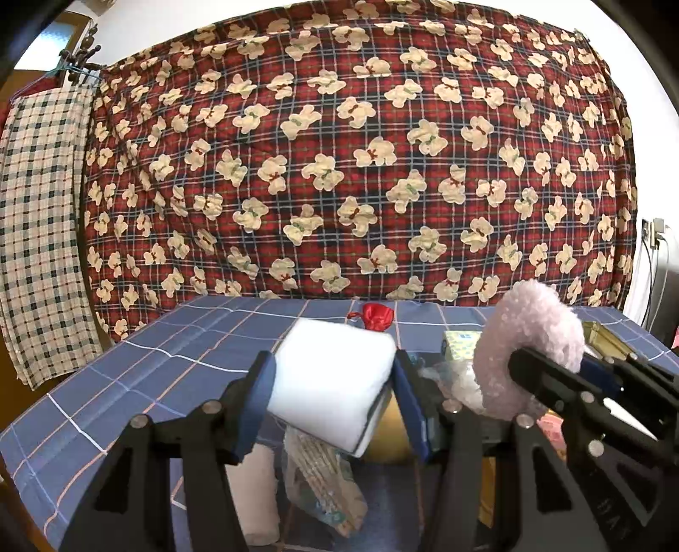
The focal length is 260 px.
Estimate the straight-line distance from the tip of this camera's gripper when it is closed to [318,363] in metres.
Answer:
0.022

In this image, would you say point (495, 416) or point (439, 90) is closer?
point (495, 416)

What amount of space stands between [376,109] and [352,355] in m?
0.472

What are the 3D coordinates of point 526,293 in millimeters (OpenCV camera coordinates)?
(103, 2, 109)

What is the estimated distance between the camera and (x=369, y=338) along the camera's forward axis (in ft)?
0.374

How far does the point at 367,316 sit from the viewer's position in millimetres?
290

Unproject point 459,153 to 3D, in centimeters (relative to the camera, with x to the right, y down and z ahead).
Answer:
(24.2, -25.9, 40.0)

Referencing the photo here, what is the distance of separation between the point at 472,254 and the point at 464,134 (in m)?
0.243

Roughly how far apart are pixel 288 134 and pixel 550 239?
0.616m

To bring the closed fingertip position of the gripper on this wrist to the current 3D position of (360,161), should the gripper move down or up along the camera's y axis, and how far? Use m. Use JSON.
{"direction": "up", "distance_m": 0.269}

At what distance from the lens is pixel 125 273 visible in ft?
1.947

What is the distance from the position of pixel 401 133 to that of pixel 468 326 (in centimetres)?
37.1

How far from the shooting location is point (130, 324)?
24.75 inches

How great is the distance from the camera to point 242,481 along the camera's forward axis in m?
0.128

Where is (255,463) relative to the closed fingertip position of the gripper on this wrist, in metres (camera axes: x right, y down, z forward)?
(-0.053, 0.085, 0.015)

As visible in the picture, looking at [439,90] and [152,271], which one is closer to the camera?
[439,90]

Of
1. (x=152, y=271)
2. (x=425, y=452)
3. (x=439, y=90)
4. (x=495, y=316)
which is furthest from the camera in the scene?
(x=152, y=271)

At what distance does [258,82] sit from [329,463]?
25.35 inches

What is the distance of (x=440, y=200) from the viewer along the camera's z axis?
438 mm

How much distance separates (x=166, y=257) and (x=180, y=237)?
0.271ft

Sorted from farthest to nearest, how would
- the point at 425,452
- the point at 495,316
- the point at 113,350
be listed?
the point at 113,350, the point at 495,316, the point at 425,452

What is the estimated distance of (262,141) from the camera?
1.424 ft

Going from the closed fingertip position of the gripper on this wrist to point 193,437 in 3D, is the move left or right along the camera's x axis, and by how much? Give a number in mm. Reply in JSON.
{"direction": "left", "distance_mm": 40}

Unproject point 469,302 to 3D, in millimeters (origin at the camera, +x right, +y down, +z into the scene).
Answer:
(302, 27, 513)

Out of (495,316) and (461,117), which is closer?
(495,316)

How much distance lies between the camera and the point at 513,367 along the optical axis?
100mm

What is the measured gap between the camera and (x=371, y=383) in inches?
3.83
